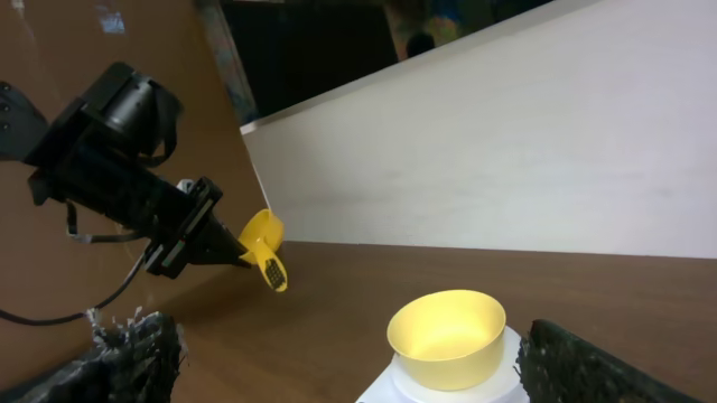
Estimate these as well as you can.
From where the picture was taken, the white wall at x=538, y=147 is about 581 millimetres away.
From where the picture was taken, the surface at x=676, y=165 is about 476 millimetres away.
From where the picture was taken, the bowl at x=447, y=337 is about 408 millimetres away.
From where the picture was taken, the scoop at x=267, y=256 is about 364 millimetres away.
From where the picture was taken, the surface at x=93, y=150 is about 307 millimetres away.
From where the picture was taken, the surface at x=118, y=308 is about 854 millimetres away.
